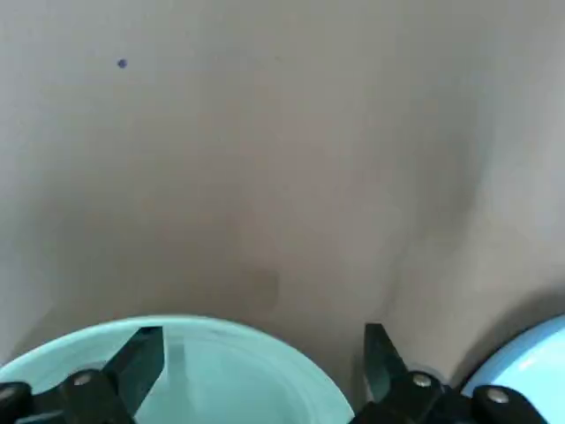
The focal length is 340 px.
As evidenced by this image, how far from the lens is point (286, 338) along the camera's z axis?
179 millimetres

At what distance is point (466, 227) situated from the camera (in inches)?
7.22

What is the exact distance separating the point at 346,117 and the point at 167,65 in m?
0.080

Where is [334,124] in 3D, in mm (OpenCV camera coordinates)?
(23, -43, 157)

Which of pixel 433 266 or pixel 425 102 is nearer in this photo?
pixel 425 102

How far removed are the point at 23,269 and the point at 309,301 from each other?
13.1 centimetres

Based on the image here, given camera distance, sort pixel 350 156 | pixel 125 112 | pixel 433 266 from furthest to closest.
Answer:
pixel 433 266
pixel 350 156
pixel 125 112

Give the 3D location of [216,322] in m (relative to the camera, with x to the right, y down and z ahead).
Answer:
(-0.029, 0.046, 0.148)

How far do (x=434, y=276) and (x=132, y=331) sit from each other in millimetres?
153

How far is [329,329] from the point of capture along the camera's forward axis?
0.599 ft

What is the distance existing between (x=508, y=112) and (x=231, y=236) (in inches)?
6.00

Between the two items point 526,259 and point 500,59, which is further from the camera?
point 526,259

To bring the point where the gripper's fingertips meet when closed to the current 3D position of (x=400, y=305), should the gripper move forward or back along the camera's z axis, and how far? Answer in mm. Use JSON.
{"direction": "forward", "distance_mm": 31}

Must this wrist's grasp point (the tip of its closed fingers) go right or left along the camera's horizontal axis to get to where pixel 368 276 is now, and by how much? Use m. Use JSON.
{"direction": "right", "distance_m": 0.052}

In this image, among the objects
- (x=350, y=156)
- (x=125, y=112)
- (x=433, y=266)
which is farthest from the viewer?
(x=433, y=266)

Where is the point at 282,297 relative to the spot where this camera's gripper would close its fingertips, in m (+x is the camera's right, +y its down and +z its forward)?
(0.007, -0.010, 0.017)

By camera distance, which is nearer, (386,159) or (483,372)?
(386,159)

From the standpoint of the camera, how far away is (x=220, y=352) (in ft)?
0.519

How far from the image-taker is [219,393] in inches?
6.48

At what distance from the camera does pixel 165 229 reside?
154mm

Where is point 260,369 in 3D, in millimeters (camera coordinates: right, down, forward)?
(-11, 73, 163)

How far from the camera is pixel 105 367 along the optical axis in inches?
4.23

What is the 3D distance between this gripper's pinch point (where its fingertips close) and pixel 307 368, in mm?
28

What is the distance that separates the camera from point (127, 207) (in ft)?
0.489

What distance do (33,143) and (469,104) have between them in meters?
0.196

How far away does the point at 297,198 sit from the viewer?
0.533 feet

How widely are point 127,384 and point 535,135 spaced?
0.218 m
